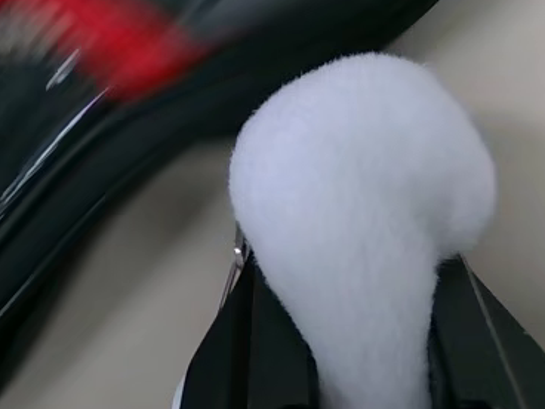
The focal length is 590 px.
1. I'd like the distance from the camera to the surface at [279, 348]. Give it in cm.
6.4 cm.
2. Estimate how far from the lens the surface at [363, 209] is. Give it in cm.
6.3 cm.
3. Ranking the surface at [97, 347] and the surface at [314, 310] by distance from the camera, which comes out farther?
The surface at [97, 347].
